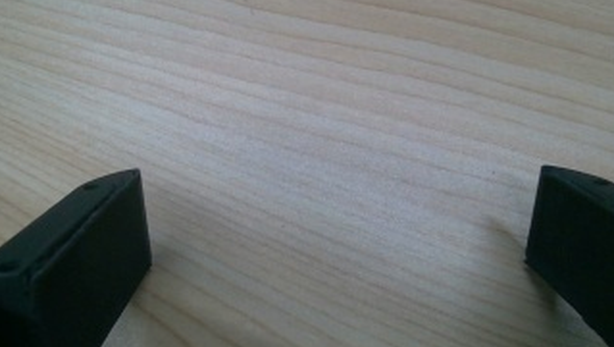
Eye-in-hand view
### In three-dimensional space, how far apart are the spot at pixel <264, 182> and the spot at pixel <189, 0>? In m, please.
0.075 m

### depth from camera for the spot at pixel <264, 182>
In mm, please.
117 mm

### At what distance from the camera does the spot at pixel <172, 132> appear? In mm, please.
124 mm

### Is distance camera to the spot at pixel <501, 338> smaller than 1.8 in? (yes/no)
no

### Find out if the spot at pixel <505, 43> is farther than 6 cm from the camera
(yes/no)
yes

